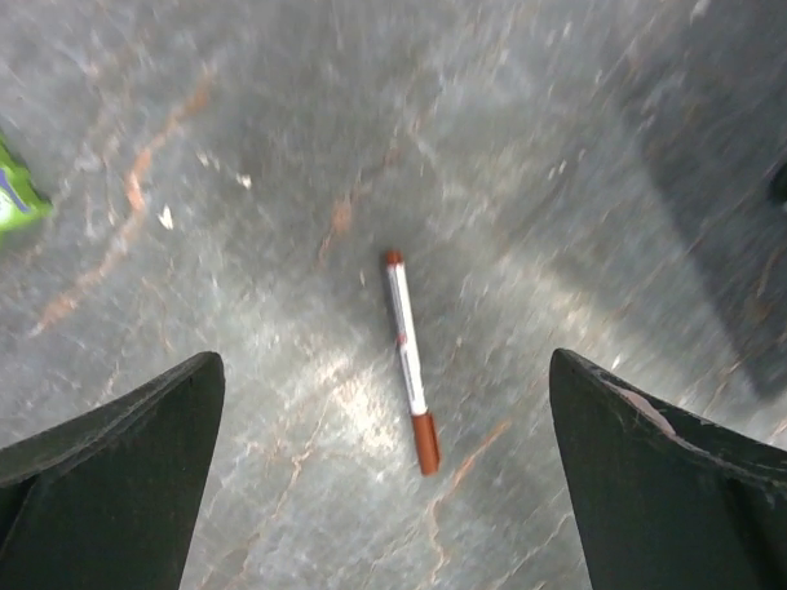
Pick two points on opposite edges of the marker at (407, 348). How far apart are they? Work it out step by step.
Physical span ~ 14.3 cm
Edge pixels: (389, 251), (432, 472)
Span in pixels = sqrt((432 - 389)**2 + (472 - 251)**2) = 225 px
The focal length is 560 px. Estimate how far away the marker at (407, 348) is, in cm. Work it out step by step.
Distance from the camera = focal length * physical span / span in pixels = 560 * 14.3 / 225 = 35.6 cm
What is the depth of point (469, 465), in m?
0.362
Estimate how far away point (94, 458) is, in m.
0.087
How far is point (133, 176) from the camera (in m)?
0.301
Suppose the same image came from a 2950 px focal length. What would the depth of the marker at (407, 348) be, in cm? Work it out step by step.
Distance from the camera = focal length * physical span / span in pixels = 2950 * 14.3 / 225 = 187.5 cm
